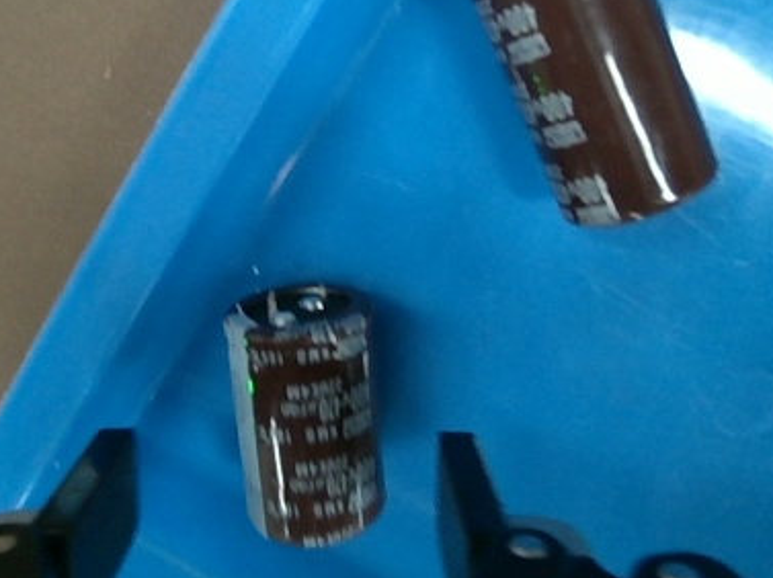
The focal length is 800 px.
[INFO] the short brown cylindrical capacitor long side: 5.2 cm
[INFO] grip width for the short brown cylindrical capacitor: 2.7 cm
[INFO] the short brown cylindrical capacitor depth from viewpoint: 15.2 cm
